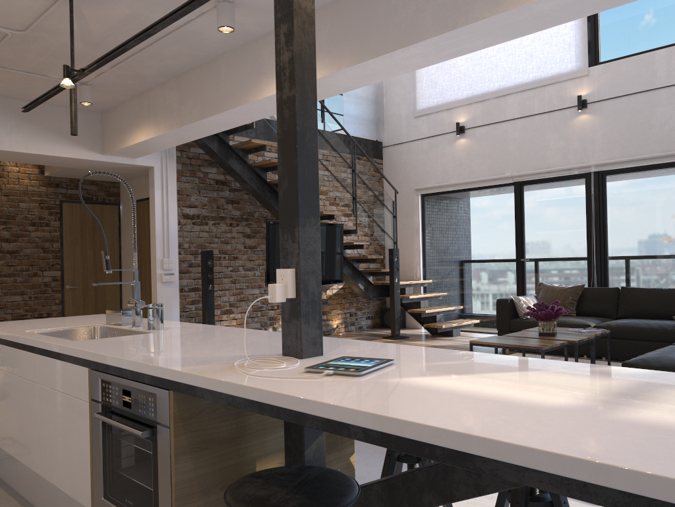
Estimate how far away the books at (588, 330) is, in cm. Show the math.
Edges: (568, 330), (607, 329)
True span ≈ 35.4 cm
Span in the image = sqrt((607 - 568)^2 + (330 - 329)^2) = 39 px
Focal length ≈ 580 px
Distance = focal length * true span / span in the image = 580 * 35.4 / 39 = 526.5 cm
